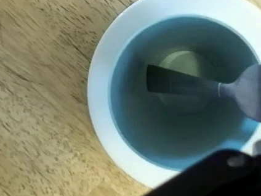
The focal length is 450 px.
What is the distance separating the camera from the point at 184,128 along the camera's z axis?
0.367 metres

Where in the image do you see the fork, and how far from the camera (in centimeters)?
(253, 90), 18.2 centimeters

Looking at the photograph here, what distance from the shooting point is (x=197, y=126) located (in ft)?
1.182

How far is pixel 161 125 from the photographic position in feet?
1.231

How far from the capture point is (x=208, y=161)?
0.120 metres

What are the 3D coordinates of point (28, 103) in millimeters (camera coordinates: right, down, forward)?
(-82, 4, 400)

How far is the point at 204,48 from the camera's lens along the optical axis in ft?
1.237

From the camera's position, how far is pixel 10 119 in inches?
15.84

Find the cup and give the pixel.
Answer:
(186, 134)

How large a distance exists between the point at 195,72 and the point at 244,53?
0.045m

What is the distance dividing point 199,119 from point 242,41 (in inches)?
2.92

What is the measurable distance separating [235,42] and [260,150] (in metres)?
0.245

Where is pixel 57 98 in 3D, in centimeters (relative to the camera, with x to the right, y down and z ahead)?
(-5.9, 0.0, 39.7)

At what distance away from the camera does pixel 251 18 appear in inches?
14.11

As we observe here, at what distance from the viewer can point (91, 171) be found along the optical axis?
40.0 cm

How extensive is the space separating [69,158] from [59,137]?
0.79 inches
